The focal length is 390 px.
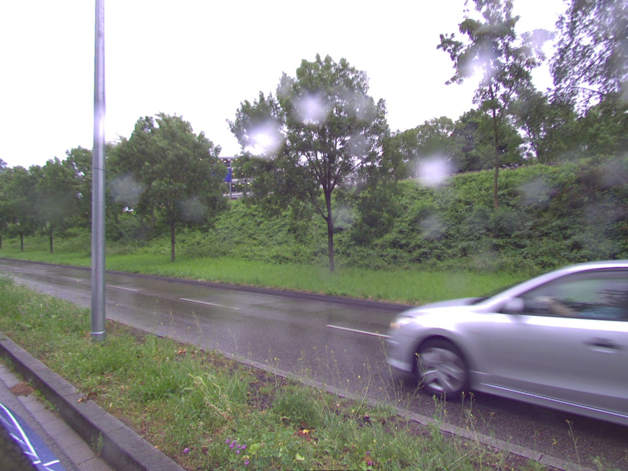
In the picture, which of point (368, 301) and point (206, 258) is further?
point (206, 258)

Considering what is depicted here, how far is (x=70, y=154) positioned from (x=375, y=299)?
1435 inches

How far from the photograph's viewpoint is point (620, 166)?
17740mm

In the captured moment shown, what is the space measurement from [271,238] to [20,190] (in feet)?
112

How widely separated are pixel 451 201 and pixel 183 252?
875 inches

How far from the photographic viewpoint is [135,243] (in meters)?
43.2

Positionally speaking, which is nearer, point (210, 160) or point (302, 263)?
point (302, 263)

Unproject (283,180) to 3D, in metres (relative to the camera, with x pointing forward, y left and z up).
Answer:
(14.27, 1.11, 1.95)

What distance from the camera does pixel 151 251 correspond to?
36920 millimetres

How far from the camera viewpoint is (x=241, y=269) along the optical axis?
67.9 feet

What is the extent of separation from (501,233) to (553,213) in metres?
2.55

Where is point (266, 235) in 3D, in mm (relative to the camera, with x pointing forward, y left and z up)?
(30663, 3658, 24)

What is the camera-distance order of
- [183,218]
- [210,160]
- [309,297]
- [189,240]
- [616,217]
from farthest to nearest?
1. [189,240]
2. [210,160]
3. [183,218]
4. [616,217]
5. [309,297]

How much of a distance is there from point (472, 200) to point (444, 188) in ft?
9.98

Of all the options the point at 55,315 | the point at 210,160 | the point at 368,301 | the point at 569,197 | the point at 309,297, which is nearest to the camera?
the point at 55,315

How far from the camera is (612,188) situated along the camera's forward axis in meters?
17.3

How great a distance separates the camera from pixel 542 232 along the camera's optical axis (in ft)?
55.8

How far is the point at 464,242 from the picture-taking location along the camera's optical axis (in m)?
18.4

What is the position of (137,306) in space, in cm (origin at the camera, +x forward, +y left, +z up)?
(1056, 467, -182)

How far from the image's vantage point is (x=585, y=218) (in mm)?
16355

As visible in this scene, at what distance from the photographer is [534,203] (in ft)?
62.5

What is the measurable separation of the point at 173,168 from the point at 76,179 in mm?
15231

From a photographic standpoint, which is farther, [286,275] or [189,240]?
[189,240]
